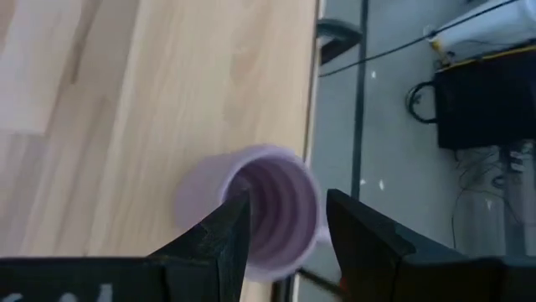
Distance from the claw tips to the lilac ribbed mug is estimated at 10.1 cm.
